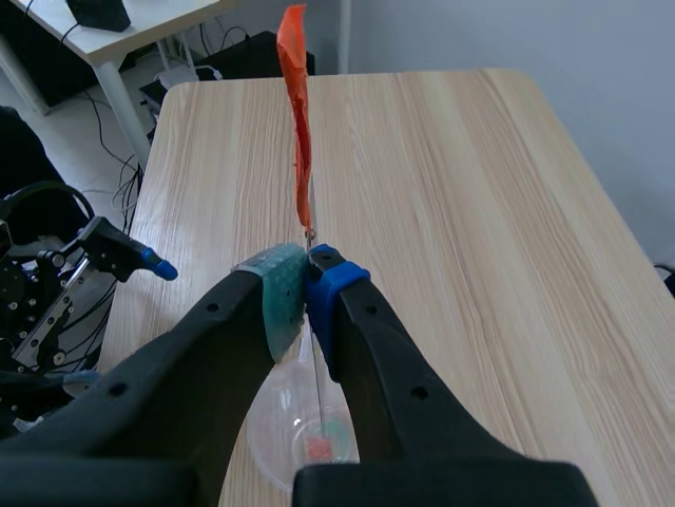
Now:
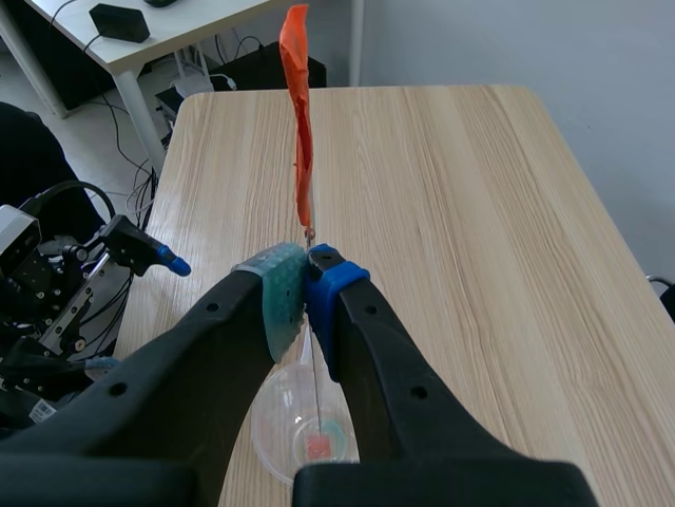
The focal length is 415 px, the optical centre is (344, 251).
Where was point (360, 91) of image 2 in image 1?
[351, 78]
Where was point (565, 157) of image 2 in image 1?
[564, 142]
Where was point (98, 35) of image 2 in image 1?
[76, 24]
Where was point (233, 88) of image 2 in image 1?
[219, 78]
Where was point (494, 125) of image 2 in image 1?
[490, 110]
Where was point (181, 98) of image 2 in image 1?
[166, 90]
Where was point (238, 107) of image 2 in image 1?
[225, 96]
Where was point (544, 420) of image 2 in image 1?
[553, 414]
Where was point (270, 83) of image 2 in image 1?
[258, 73]
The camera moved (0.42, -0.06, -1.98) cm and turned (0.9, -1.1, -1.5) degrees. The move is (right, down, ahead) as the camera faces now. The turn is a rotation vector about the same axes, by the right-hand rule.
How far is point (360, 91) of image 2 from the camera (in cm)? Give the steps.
In image 1: (351, 78)
Lens distortion: small
Corrected for the turn = (351, 78) rotated by (-0.9, 1.1, 1.5) degrees = (363, 86)
Shift in y = 86 − 91 = -5 px, too small to triangulate
Estimated depth ≈ 69.4 cm
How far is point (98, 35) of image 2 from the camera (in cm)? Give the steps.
In image 1: (76, 24)
Lens distortion: small
Corrected for the turn = (76, 24) rotated by (-0.9, 1.1, 1.5) degrees = (95, 28)
Shift in y = 28 − 35 = -7 px, too small to triangulate
Estimated depth ≈ 79.6 cm
